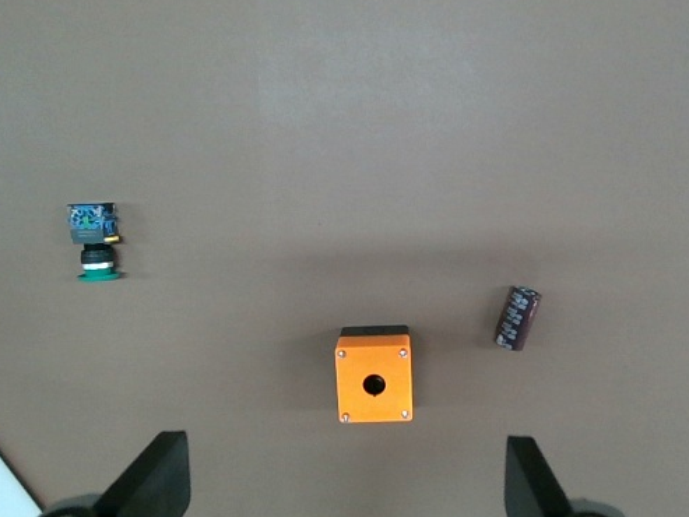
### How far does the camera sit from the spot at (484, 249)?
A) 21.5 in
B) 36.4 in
A)

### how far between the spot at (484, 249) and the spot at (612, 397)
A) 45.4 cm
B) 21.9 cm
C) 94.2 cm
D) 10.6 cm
B)

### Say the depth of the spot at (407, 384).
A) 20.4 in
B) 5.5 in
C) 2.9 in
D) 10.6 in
A)

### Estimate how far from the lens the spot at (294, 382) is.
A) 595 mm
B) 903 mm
A)

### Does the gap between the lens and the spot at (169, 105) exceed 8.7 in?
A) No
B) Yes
B)

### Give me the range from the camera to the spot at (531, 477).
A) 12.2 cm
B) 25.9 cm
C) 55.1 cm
A)

